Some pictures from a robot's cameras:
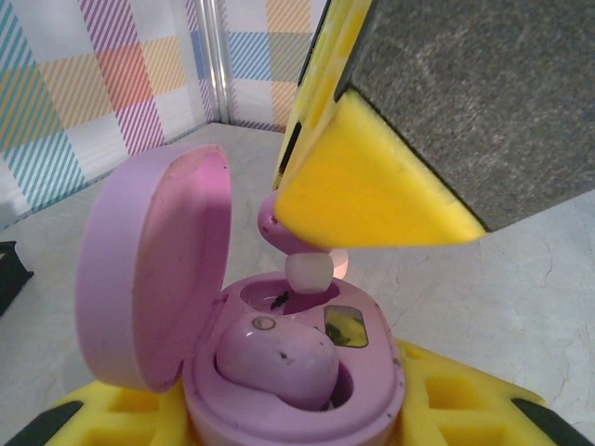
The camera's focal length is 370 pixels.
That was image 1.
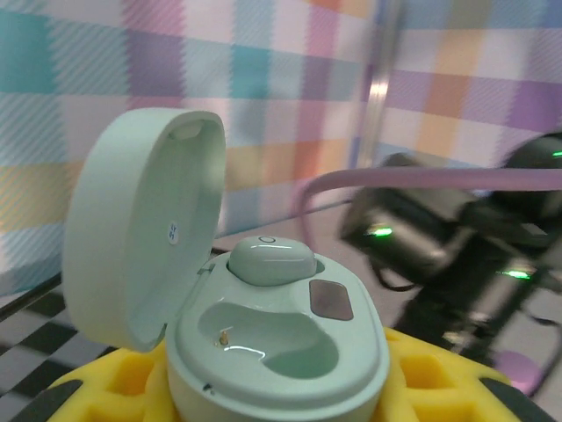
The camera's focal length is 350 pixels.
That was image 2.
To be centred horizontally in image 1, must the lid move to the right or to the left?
right
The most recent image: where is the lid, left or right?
left
